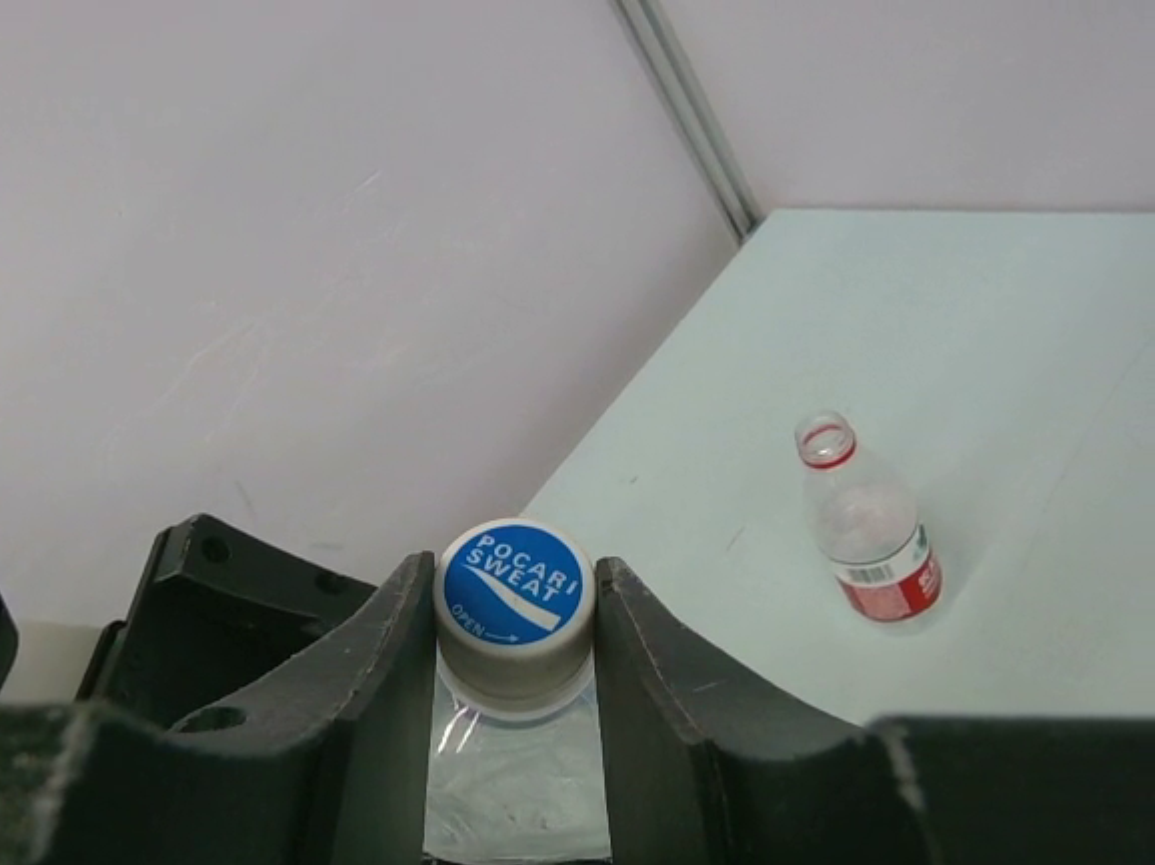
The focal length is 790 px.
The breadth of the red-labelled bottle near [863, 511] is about 0.06 m.
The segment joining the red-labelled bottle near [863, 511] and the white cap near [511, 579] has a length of 0.38 m.
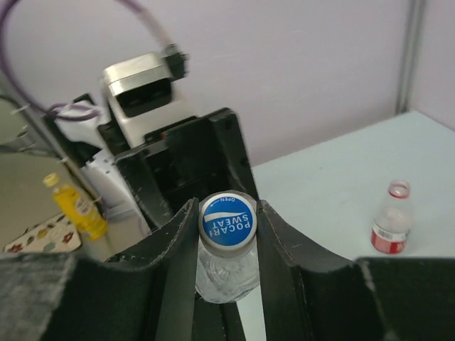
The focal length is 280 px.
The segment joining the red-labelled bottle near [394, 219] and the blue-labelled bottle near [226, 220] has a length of 0.47 m.
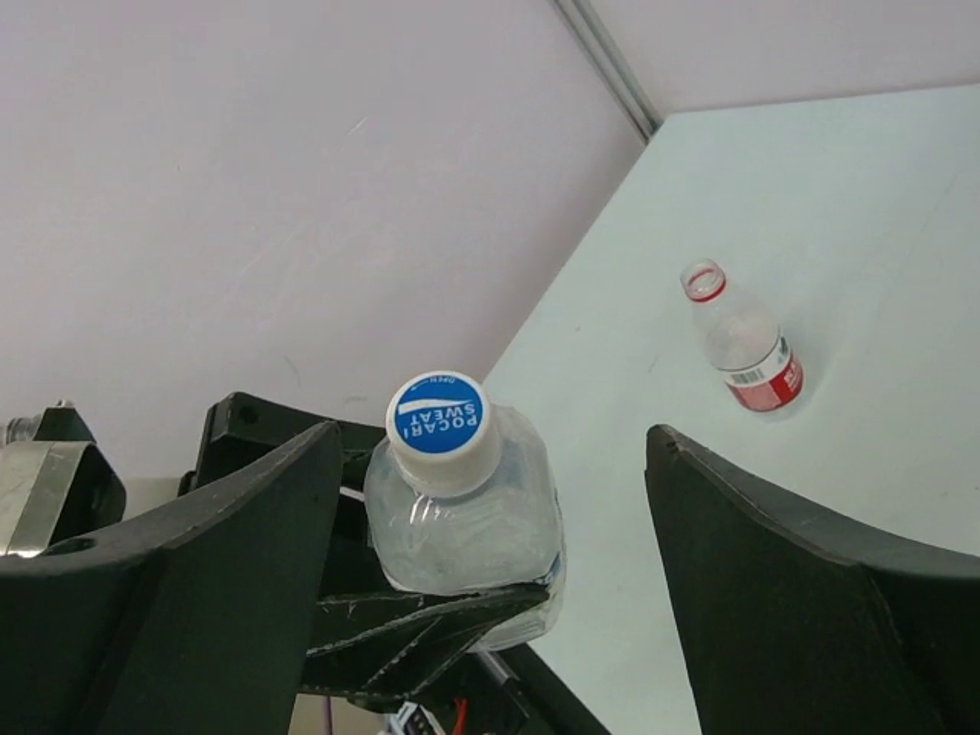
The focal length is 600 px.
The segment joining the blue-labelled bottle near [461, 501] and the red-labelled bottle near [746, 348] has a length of 0.36 m.
